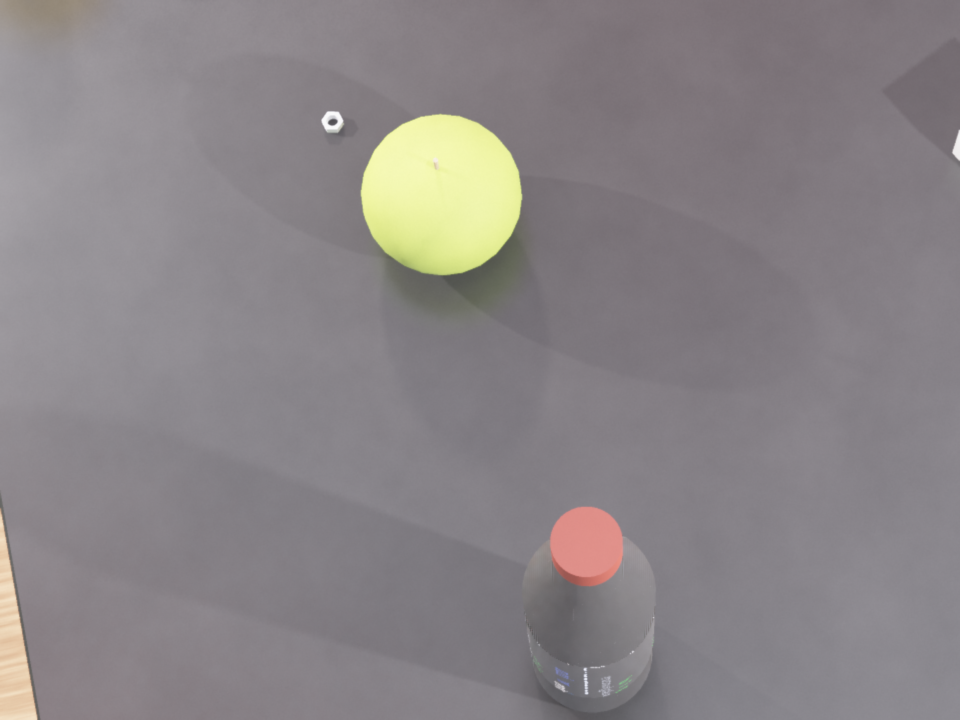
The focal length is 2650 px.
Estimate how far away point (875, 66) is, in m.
1.408
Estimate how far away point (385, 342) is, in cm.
137.5
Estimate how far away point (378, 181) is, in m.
1.333
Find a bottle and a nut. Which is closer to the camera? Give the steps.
Bottle: at (590, 612), depth: about 115.0 cm
Nut: at (328, 118), depth: about 141.2 cm
Comparison: 115.0 < 141.2
Answer: bottle
